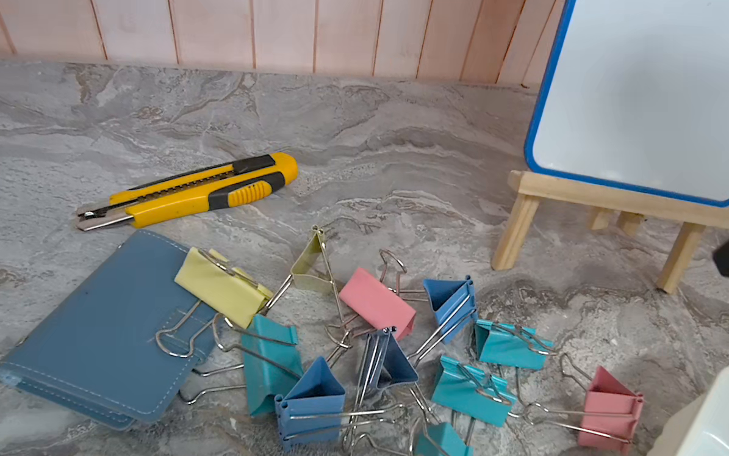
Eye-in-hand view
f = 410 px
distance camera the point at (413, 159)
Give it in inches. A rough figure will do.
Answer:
Around 17 inches.
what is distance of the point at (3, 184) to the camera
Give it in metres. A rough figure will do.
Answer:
Around 0.32 metres.
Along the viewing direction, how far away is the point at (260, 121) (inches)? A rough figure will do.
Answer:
Around 17 inches.
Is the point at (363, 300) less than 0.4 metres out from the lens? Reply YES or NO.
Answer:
YES.
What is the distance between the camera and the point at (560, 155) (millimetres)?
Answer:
Around 297 millimetres.
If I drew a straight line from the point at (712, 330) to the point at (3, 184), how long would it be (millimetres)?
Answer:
Around 583 millimetres.
